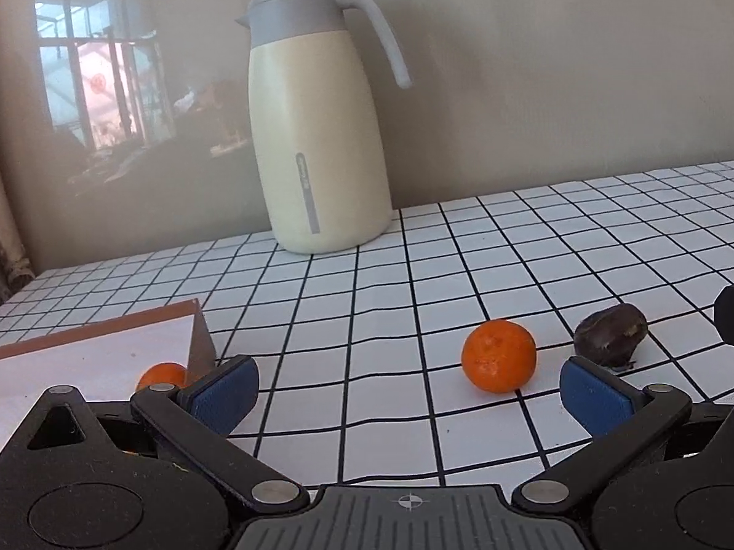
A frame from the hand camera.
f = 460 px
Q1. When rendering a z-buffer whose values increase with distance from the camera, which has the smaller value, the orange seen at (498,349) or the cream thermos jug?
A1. the orange

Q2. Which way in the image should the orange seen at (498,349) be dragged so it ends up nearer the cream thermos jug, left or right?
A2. left

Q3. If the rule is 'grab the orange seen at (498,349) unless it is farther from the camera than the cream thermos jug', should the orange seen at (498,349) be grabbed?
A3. yes

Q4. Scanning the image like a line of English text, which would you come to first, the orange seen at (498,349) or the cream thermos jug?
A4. the cream thermos jug

